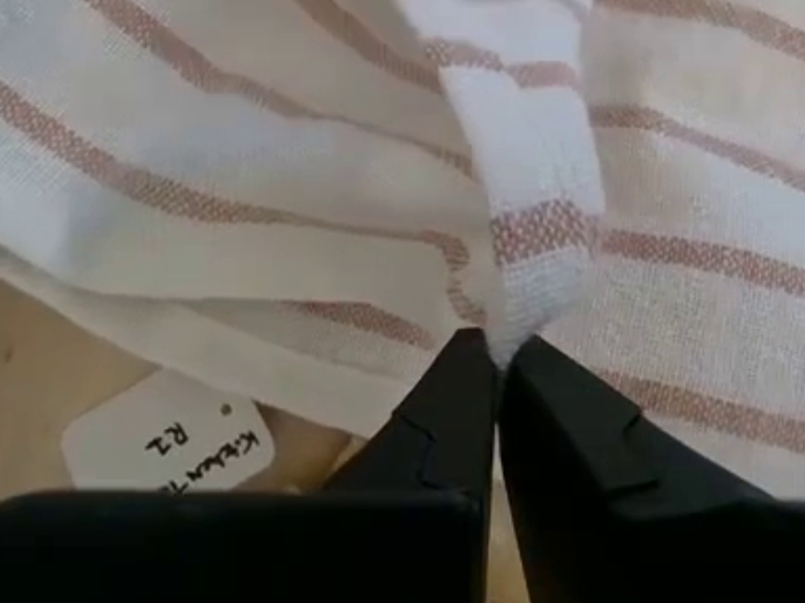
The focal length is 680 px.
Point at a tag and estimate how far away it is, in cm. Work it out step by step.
Location: (170, 442)
Endpoints: (66, 430), (269, 430)
Span in the image = 269 − 66 = 203 px
Actual span ≈ 5.4 cm
Distance = focal length × actual span ÷ span in the image = 680 × 5.4 ÷ 203 = 18.1 cm
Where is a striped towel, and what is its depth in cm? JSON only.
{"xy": [741, 132], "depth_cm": 16.3}
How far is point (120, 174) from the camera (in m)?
0.158
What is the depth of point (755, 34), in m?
0.164
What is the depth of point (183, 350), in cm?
16.9
